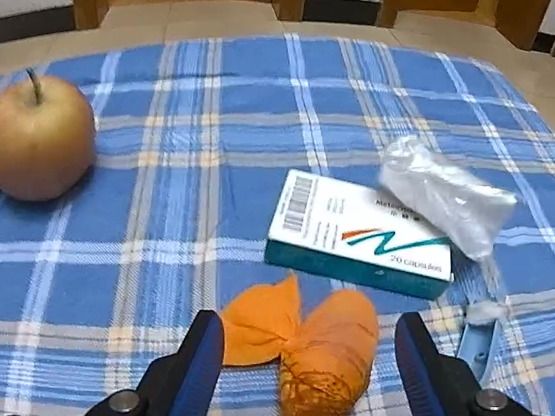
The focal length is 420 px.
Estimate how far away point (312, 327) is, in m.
0.160
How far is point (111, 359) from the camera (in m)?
0.155
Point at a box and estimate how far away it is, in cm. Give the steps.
Pixel: (336, 228)
Edges: (274, 214), (450, 256)
Apparent size = sqrt((450 - 274)**2 + (256 - 214)**2) = 181 px
True size ~ 8.8 cm
Depth = focal length * true size / apparent size = 420 * 8.8 / 181 = 20.4 cm
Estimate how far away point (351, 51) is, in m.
0.345
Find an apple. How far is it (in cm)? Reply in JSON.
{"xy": [38, 145], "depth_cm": 17.0}
